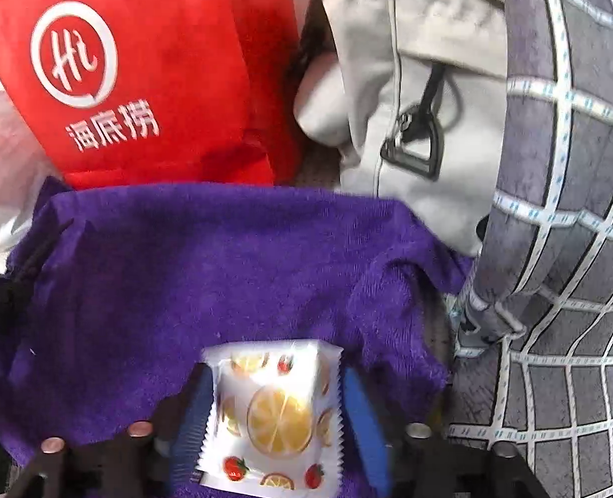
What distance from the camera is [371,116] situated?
164mm

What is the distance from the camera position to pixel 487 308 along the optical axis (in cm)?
11.5

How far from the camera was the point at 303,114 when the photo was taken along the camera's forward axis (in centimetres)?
18.2

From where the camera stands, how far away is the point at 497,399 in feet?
0.330

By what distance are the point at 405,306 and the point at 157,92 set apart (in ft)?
0.585

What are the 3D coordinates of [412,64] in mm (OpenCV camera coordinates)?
(55, -96, 131)

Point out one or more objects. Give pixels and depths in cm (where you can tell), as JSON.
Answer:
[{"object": "fuzzy purple towel", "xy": [193, 292], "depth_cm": 18.6}, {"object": "glossy fruit-print sachet", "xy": [276, 421]}]

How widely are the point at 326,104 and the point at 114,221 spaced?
189 mm

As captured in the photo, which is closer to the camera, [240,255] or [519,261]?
[519,261]

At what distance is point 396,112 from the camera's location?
15.2 centimetres

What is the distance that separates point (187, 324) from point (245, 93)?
140 millimetres

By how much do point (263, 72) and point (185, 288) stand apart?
0.145 m

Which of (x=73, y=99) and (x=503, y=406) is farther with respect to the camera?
(x=73, y=99)

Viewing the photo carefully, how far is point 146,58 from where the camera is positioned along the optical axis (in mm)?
133

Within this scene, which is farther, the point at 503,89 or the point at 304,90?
the point at 304,90

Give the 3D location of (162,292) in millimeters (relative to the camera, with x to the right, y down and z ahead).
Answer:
(-96, 28, 188)

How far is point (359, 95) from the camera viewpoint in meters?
0.159

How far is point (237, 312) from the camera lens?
0.565 ft
